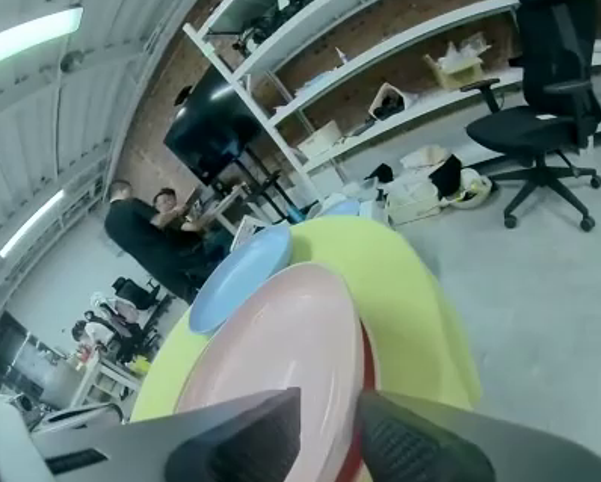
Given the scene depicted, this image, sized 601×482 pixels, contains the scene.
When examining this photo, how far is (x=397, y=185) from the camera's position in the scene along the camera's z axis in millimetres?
1514

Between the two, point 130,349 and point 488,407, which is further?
point 130,349

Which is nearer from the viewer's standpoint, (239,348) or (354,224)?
(239,348)

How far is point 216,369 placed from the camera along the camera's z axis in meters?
0.206

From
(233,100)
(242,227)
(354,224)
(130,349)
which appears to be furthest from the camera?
(130,349)

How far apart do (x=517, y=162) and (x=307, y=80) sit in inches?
69.48

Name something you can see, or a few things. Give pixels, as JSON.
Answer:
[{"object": "red plate", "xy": [369, 360]}]

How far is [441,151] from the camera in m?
1.356

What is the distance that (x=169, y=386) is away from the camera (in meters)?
0.321

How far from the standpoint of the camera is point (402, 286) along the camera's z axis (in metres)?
0.192

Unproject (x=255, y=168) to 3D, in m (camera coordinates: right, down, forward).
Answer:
(-0.512, -0.829, 2.607)

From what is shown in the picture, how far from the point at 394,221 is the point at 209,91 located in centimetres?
182.9

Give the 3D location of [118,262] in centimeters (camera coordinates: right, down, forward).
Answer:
(-378.3, 30.6, 416.1)

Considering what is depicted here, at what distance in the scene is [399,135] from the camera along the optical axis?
1.846 m

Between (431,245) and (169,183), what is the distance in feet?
11.641

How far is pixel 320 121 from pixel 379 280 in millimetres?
2184

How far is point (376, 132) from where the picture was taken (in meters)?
1.388

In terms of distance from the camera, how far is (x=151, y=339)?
3.155 m
